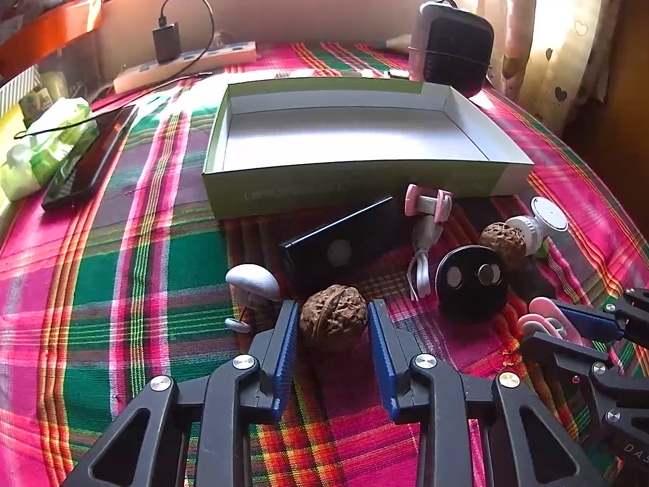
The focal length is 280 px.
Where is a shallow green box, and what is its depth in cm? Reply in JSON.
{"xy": [356, 189], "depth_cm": 16.8}
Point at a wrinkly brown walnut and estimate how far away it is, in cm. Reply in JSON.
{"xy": [332, 318], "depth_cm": 10.8}
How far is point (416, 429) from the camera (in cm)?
9.9
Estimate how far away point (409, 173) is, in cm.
16.5
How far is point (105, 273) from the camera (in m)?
0.132
